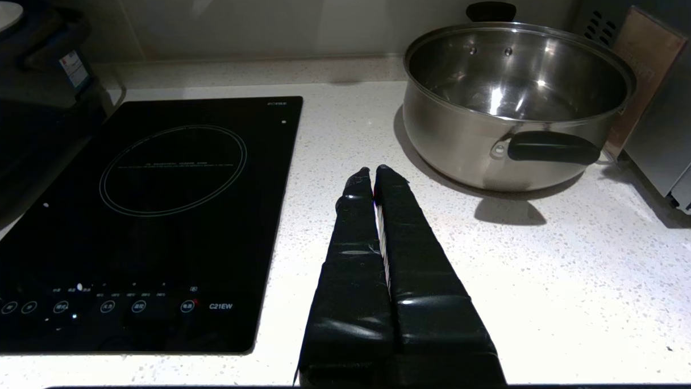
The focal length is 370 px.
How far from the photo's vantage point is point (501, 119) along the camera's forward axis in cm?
30.5

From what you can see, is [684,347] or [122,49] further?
[122,49]

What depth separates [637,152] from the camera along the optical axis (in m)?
0.376

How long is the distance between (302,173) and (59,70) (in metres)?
0.343

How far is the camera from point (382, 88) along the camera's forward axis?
516 mm

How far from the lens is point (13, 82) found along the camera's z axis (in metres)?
0.409

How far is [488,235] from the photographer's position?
0.340 meters

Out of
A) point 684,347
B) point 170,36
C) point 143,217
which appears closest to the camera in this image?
point 684,347

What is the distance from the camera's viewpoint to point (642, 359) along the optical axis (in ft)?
0.845

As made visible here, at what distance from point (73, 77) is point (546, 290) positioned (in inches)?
23.82

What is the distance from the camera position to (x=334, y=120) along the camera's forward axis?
477 mm

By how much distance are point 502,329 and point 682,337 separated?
13.0 cm

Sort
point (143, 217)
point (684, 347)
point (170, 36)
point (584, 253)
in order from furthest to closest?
point (170, 36) → point (143, 217) → point (584, 253) → point (684, 347)

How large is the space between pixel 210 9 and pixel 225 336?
1.661 ft

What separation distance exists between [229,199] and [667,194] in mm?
433

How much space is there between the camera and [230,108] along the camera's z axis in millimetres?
508

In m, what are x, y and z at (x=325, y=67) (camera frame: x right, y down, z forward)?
(-0.030, -0.195, 0.563)

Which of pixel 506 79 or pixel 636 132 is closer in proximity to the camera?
pixel 636 132

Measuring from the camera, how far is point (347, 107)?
0.494 metres

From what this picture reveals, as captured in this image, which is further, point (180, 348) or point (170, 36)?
point (170, 36)

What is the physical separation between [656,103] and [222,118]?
0.489 metres

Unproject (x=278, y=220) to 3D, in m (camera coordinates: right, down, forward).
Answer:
(-0.067, 0.026, 0.368)

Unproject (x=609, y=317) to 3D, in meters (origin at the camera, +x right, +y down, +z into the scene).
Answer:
(0.205, 0.096, 0.280)
